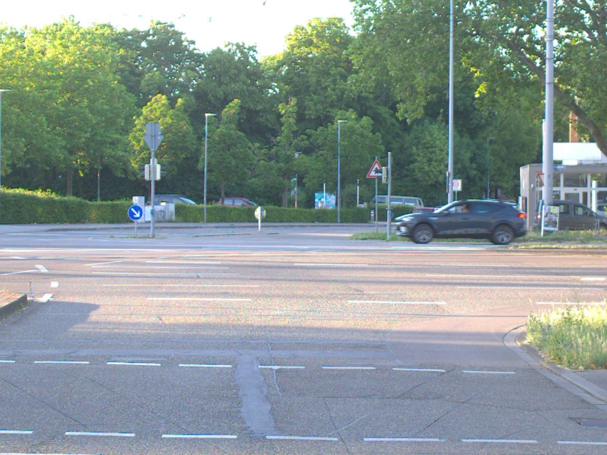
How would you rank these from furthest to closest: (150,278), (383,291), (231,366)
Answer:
(150,278), (383,291), (231,366)

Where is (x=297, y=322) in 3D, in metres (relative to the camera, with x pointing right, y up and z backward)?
(-0.08, -1.21, -21.44)

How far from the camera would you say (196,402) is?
13.2 meters

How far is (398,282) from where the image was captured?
29377 millimetres

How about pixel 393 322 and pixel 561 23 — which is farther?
pixel 561 23

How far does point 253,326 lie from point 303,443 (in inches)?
368

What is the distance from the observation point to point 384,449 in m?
11.0

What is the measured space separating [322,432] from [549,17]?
5381cm

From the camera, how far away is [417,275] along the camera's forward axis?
31273 millimetres

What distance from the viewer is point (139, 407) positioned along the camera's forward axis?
1291cm

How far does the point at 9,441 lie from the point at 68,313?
11.2 meters

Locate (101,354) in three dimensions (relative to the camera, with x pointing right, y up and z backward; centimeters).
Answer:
(-202, -126, -1663)

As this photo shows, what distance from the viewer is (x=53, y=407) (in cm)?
1263

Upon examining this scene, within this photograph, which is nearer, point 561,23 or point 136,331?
point 136,331

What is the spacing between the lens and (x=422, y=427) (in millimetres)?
12277

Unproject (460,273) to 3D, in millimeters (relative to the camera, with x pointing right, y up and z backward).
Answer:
(3011, -872, -32221)

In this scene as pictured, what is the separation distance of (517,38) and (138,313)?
4418cm

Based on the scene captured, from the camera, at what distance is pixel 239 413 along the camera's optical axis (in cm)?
1268

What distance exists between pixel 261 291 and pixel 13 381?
1239cm

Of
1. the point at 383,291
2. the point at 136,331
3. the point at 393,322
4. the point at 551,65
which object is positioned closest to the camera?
the point at 136,331

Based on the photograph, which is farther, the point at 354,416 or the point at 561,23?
the point at 561,23

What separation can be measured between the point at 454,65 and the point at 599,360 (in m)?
49.9

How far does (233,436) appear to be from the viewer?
11.7 metres
